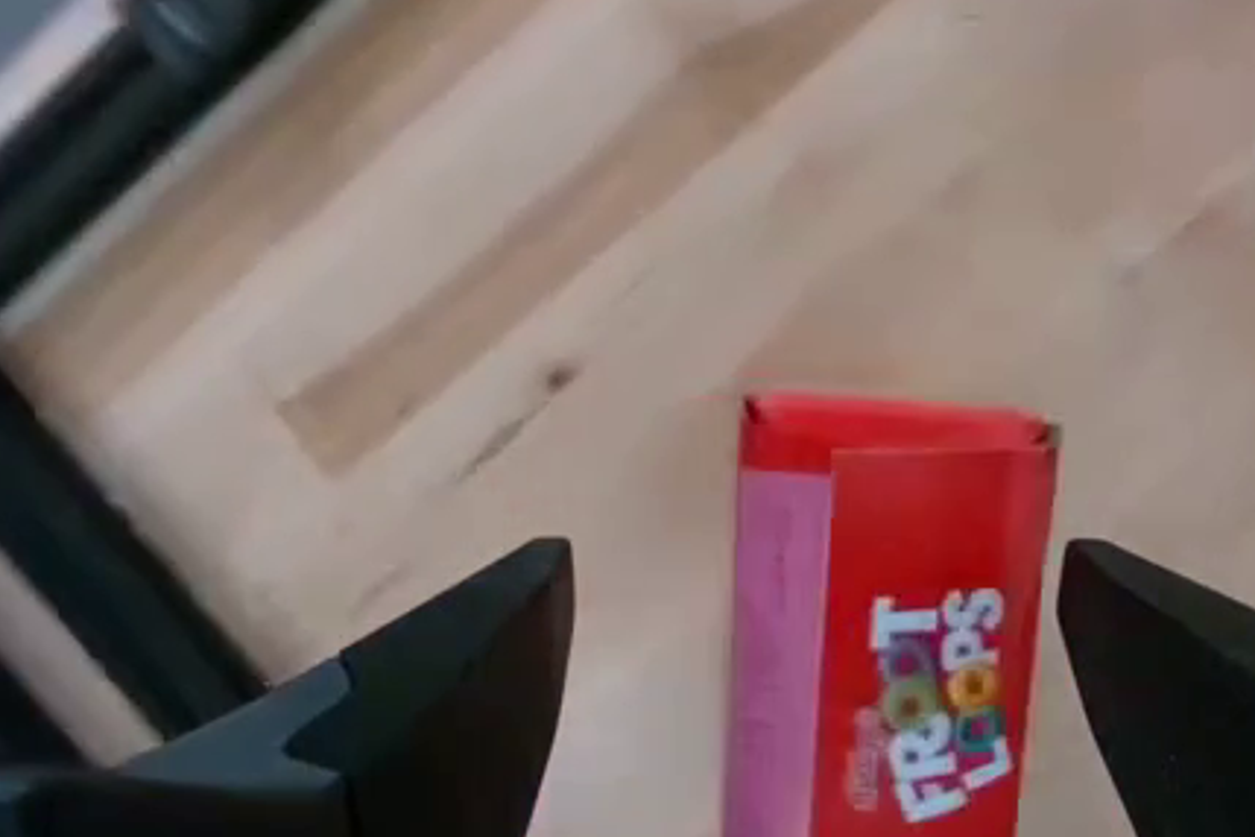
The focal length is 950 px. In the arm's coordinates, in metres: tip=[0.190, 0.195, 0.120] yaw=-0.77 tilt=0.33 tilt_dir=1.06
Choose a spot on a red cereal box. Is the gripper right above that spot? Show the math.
Red cereal box: at (884, 659)
Where the gripper would land: (831, 585)
Error right in the picture ≈ 0.006 m
Error up in the picture ≈ -0.009 m
Picture right, in the arm's axes = (cos(yaw), sin(yaw)) = (cos(-0.77), sin(-0.77)) = (0.718, -0.696)
Picture up, in the arm's axes = (-sin(yaw), cos(yaw)) = (0.696, 0.718)
Move = error right × picture right + error up × picture up = 0.006 × (0.718, -0.696) + (-0.009) × (0.696, 0.718) = (-0.002, -0.011) m
New position = tip + move = (0.190, 0.195) + (-0.002, -0.011) = (0.188, 0.184) m
Length of the move = √((-0.002)² + (-0.011)²) = 0.011 m
Lined up (within 0.02 m)? 0.011 < 0.02, so yes
